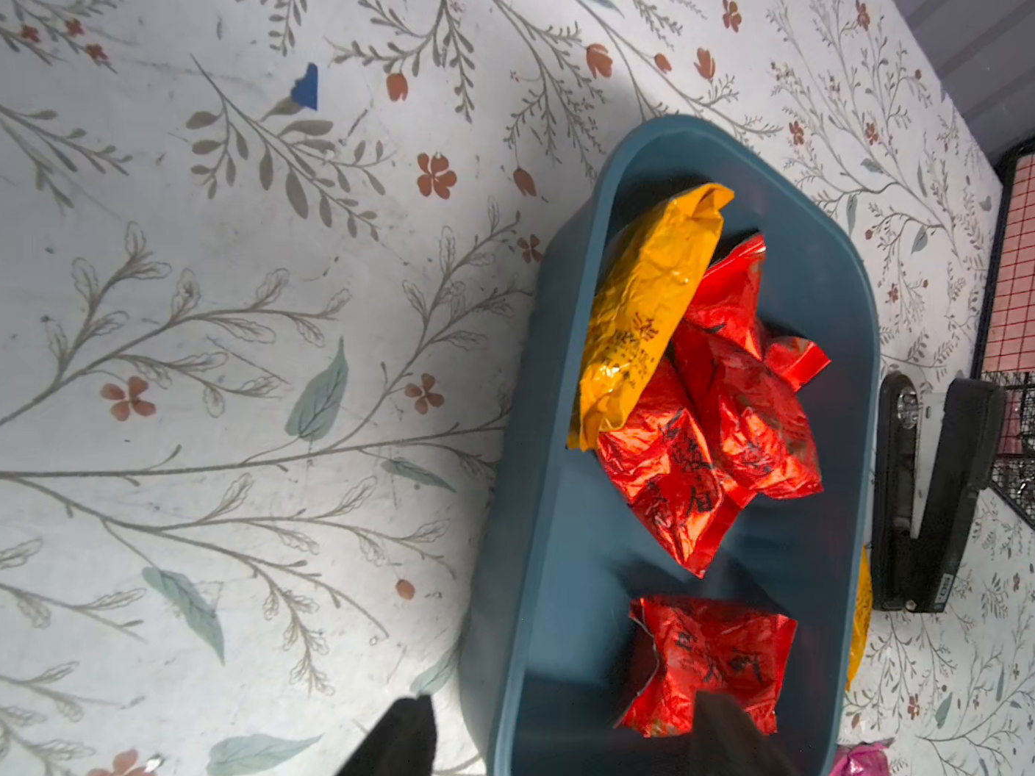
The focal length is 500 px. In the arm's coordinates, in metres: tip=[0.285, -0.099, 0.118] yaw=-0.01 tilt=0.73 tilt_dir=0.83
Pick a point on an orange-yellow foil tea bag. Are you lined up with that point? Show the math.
Orange-yellow foil tea bag: at (672, 240)
Where the gripper would land if lowered straight down: (410, 598)
Gap right in the image ≈ 0.072 m
Gap up in the image ≈ 0.119 m
Image right, in the arm's axes = (cos(yaw), sin(yaw)) = (cos(-0.01), sin(-0.01)) = (1.000, -0.010)
Image up, in the arm's axes = (-sin(yaw), cos(yaw)) = (0.010, 1.000)
Move = gap right * image right + gap up * image up = 0.072 * (1.000, -0.010) + 0.119 * (0.010, 1.000) = (0.073, 0.118) m
Goal = tip + move = (0.285, -0.099) + (0.073, 0.118) = (0.358, 0.019) m
Length of the move = sqrt(0.073^2 + 0.118^2) = 0.139 m
Lined up (within 0.02 m)? 0.139 >= 0.02, so no
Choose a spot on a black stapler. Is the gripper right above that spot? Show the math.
Black stapler: at (912, 561)
Where the gripper would land if lowered straight down: (410, 598)
Gap right in the image ≈ 0.328 m
Gap up in the image ≈ -0.015 m (measured parallel to the ground, though from here the point appears above the landing spot)
Image right, in the arm's axes = (cos(yaw), sin(yaw)) = (cos(-0.01), sin(-0.01)) = (1.000, -0.010)
Image up, in the arm's axes = (-sin(yaw), cos(yaw)) = (0.010, 1.000)
Move = gap right * image right + gap up * image up = 0.328 * (1.000, -0.010) + (-0.015) * (0.010, 1.000) = (0.328, -0.018) m
Goal = tip + move = (0.285, -0.099) + (0.328, -0.018) = (0.613, -0.117) m
Length of the move = sqrt(0.328^2 + (-0.018)^2) = 0.328 m
Lined up (within 0.02 m)? 0.328 >= 0.02, so no
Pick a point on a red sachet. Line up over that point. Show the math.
Red sachet: at (706, 644)
Where the gripper would land if lowered straight down: (410, 598)
Gap right in the image ≈ 0.113 m
Gap up in the image ≈ -0.025 m
Image right, in the arm's axes = (cos(yaw), sin(yaw)) = (cos(-0.01), sin(-0.01)) = (1.000, -0.010)
Image up, in the arm's axes = (-sin(yaw), cos(yaw)) = (0.010, 1.000)
Move = gap right * image right + gap up * image up = 0.113 * (1.000, -0.010) + (-0.025) * (0.010, 1.000) = (0.113, -0.026) m
Goal = tip + move = (0.285, -0.099) + (0.113, -0.026) = (0.398, -0.125) m
Length of the move = sqrt(0.113^2 + (-0.026)^2) = 0.116 m
Already lined up (within 0.02 m)? 0.116 >= 0.02, so no
